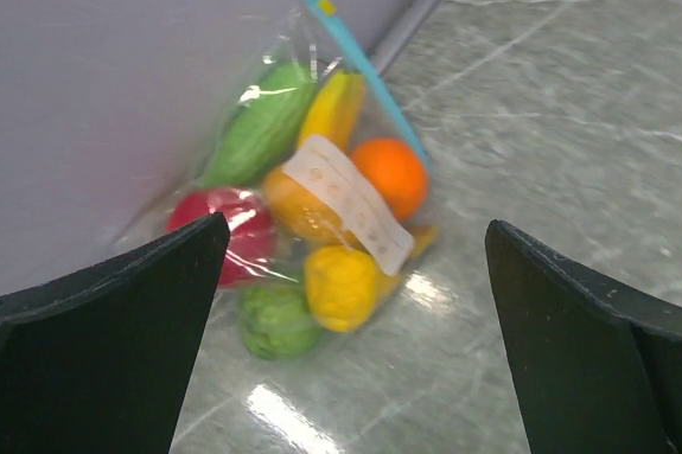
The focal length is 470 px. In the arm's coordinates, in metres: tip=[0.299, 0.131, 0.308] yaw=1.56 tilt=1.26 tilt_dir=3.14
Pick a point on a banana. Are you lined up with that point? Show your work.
Banana: pixel (336, 107)
Where the gripper would land if it went straight down: (369, 300)
Offset right in the picture ≈ -0.029 m
Offset up in the picture ≈ 0.146 m
Picture right, in the arm's axes = (cos(yaw), sin(yaw)) = (cos(1.56), sin(1.56)) = (0.011, 1.000)
Picture up, in the arm's axes = (-sin(yaw), cos(yaw)) = (-1.000, 0.011)
Move = offset right × picture right + offset up × picture up = -0.029 × (0.011, 1.000) + 0.146 × (-1.000, 0.011) = (-0.146, -0.027) m
Goal = tip + move = (0.299, 0.131) + (-0.146, -0.027) = (0.153, 0.104) m
Length of the move = √((-0.146)² + (-0.027)²) = 0.148 m
Lined up (within 0.02 m)? 0.148 ≥ 0.02, so no
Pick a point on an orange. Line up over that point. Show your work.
Orange: pixel (389, 164)
Where the gripper would land if it went straight down: (369, 300)
Offset right in the picture ≈ 0.015 m
Offset up in the picture ≈ 0.111 m
Picture right, in the arm's axes = (cos(yaw), sin(yaw)) = (cos(1.56), sin(1.56)) = (0.011, 1.000)
Picture up, in the arm's axes = (-sin(yaw), cos(yaw)) = (-1.000, 0.011)
Move = offset right × picture right + offset up × picture up = 0.015 × (0.011, 1.000) + 0.111 × (-1.000, 0.011) = (-0.111, 0.016) m
Goal = tip + move = (0.299, 0.131) + (-0.111, 0.016) = (0.188, 0.147) m
Length of the move = √((-0.111)² + 0.016²) = 0.112 m
Lined up before the move (within 0.02 m)? 0.112 ≥ 0.02, so no
